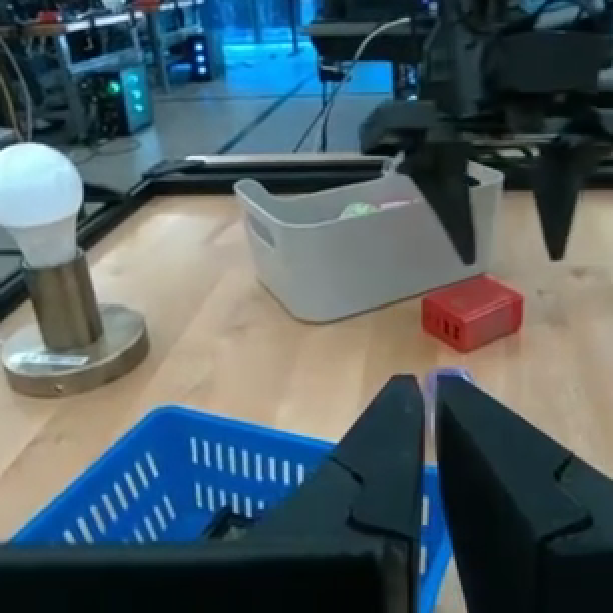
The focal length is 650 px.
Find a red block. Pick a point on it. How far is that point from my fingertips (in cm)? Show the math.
Where the fingertips would meet: pixel (422, 398), depth ~ 11.0 cm
Red block: pixel (471, 309), depth ~ 48.1 cm
Forward = object depth - fingertip depth = 48.1 - 11.0 = 37.1 cm
Right of the fingertips ~ 7.1 cm
Down from the fingertips ~ -0.1 cm
Distance = sqrt(forward**2 + right**2 + down**2) = sqrt(37.1**2 + 7.1**2 + (-0.1)**2) = 37.8 cm
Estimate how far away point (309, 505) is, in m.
0.064
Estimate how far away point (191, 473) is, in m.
0.334
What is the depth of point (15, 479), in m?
0.382
